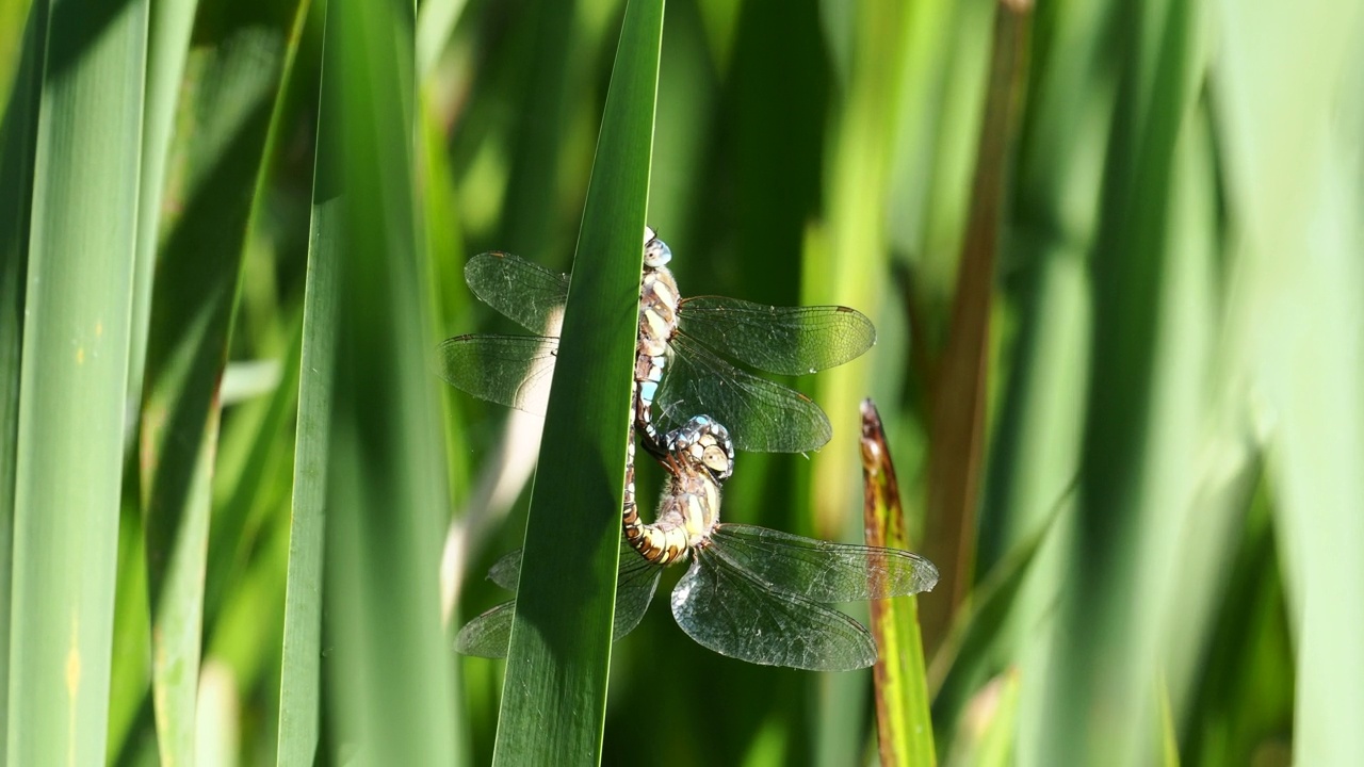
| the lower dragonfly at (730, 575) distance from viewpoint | 217 mm |
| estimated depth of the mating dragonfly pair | 212 mm |
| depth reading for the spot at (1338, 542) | 173 mm |
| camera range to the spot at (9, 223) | 169 mm |
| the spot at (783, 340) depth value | 207 mm |
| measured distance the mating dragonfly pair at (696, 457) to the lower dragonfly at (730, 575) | 23 mm |
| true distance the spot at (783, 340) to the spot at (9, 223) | 118 mm |
